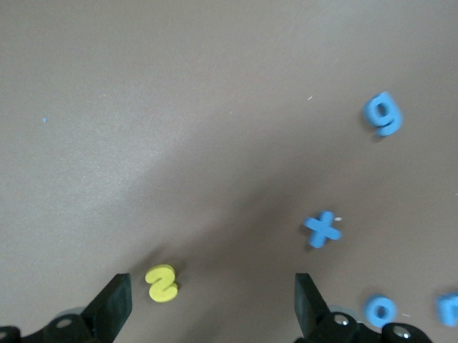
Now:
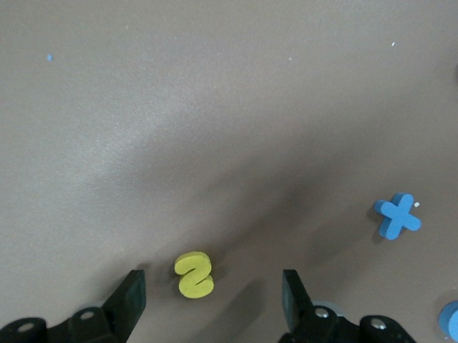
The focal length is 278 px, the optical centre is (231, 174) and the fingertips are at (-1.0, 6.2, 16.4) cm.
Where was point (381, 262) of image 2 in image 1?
[312, 266]
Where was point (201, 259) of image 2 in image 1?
[166, 270]
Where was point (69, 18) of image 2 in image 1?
[59, 91]
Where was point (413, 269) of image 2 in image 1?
[338, 270]
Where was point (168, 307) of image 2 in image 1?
[141, 310]
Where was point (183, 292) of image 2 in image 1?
[153, 297]
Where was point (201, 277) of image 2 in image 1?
[167, 284]
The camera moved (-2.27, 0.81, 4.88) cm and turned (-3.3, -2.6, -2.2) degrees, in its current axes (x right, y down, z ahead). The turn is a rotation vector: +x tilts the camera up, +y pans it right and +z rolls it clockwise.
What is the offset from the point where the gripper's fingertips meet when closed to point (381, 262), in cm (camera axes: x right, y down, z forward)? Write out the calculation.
In image 1: (312, 266)
Lens distortion: small
Corrected for the turn = (312, 266) rotated by (3.3, 2.6, 2.2) degrees = (321, 253)
Shift in x = 321 - 381 = -60 px
Pixels from centre = 321 - 231 = 90 px
Depth = (focal length * move right - pixels from centre * move ahead) / shift = (278 * (-2.27) - 90 * 4.88) / (-60) = (-631.06 - 439.2) / (-60) = -1070.26 / (-60) = 17.8 cm
Right of the camera = (x - centre x) * depth / focal length = (381 - 231) * 17.8 / 278 = 9.6 cm
Down from the camera = (y - centre y) * depth / focal length = (262 - 174) * 17.8 / 278 = 5.6 cm
From the fingertips = (right, down, depth) - fingertips = (9.6, 5.6, 17.8) - (-1.0, 6.2, 16.4) = (10.6, -0.6, 1.4) cm
Is that point where the fingertips would close? no
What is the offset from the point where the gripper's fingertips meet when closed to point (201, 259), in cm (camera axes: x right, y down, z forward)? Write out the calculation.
In image 1: (166, 270)
Lens distortion: small
Corrected for the turn = (166, 270) rotated by (3.3, 2.6, 2.2) degrees = (177, 249)
Shift in x = 177 - 201 = -24 px
Pixels from centre = 177 - 231 = -54 px
Depth = (focal length * move right - pixels from centre * move ahead) / shift = (278 * (-2.27) - (-54) * 4.88) / (-24) = (-631.06 - (-263.52)) / (-24) = -367.54 / (-24) = 15.3 cm
Right of the camera = (x - centre x) * depth / focal length = (201 - 231) * 15.3 / 278 = -1.7 cm
Down from the camera = (y - centre y) * depth / focal length = (259 - 174) * 15.3 / 278 = 4.7 cm
From the fingertips = (right, down, depth) - fingertips = (-1.7, 4.7, 15.3) - (-1.0, 6.2, 16.4) = (-0.7, -1.5, -1.1) cm
Is that point where the fingertips would close? maybe
